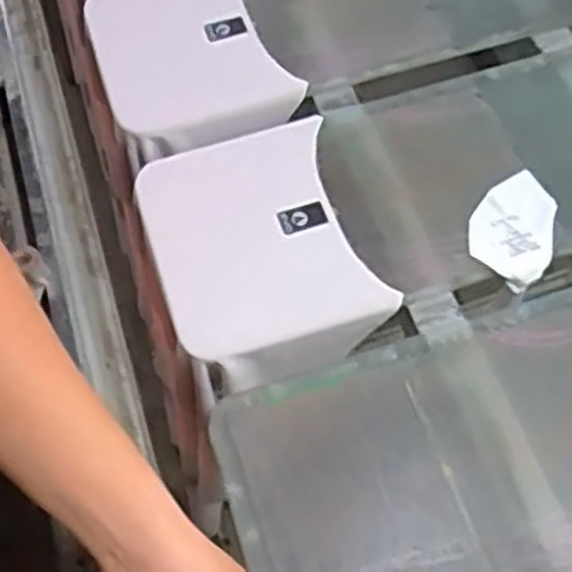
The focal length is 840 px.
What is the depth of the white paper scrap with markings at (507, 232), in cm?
70.0
